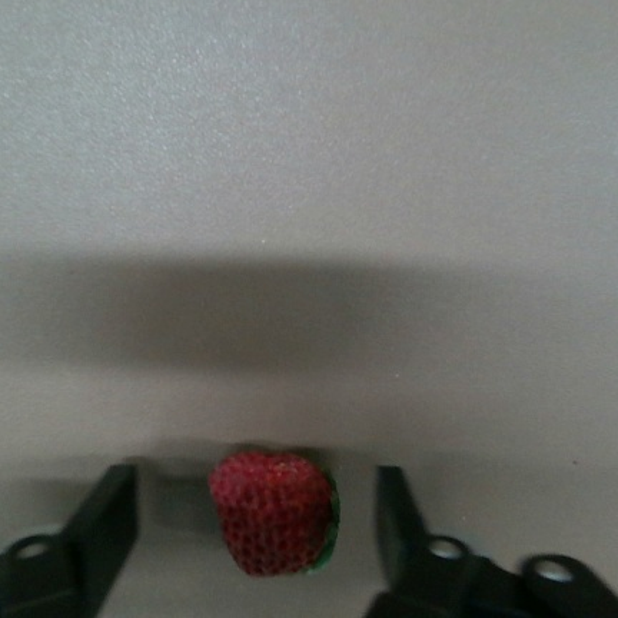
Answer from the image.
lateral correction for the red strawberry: Right: 0.6 cm
